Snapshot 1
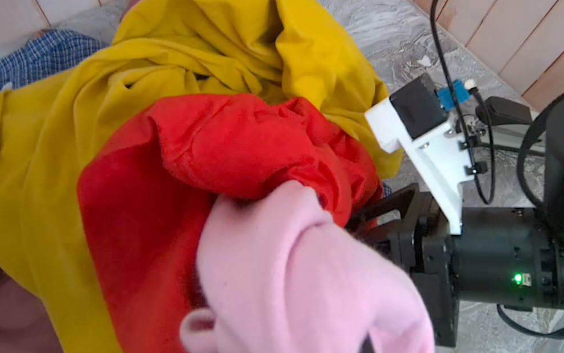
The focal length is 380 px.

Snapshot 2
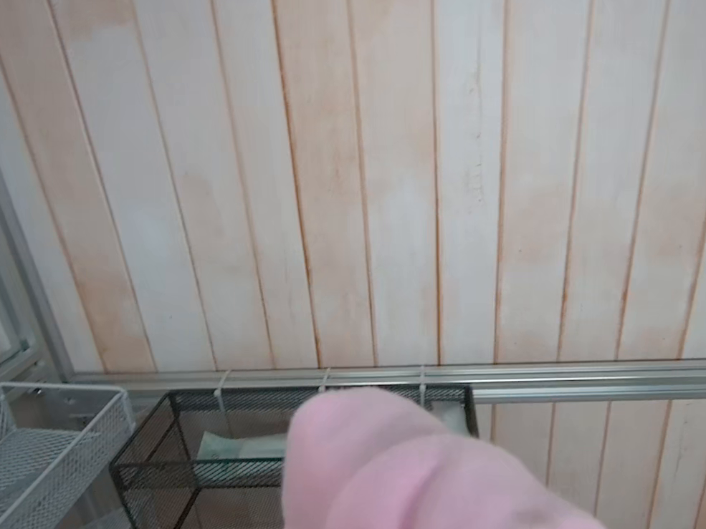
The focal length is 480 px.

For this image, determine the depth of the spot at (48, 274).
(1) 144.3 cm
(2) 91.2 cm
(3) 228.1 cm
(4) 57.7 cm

(4)

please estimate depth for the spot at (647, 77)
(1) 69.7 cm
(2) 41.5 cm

(2)

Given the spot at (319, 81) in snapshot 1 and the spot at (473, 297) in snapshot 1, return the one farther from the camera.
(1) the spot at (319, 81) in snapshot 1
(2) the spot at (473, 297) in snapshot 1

(1)

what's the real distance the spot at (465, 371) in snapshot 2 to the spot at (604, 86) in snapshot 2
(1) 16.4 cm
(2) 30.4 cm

(2)

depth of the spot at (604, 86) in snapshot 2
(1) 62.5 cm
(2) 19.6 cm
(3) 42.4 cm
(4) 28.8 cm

(3)

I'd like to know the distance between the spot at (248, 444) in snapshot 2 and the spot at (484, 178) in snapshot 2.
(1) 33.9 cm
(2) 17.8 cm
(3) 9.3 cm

(1)

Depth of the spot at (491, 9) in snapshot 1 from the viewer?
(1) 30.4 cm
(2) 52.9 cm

(2)

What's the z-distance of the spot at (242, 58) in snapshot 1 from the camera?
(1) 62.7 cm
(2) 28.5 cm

(2)

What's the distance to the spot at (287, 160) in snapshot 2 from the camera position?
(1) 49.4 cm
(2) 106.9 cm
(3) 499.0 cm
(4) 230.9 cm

(1)

